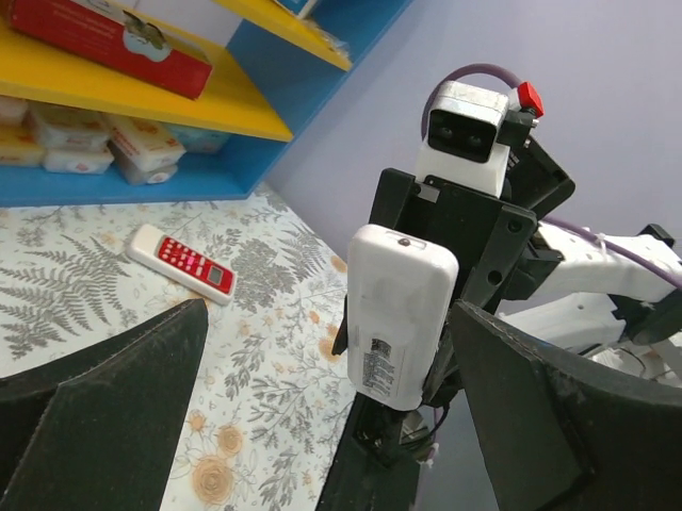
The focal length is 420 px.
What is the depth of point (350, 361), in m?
0.245
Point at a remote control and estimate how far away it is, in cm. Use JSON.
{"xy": [152, 249], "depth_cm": 47.4}
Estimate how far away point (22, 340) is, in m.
0.339
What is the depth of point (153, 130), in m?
0.525
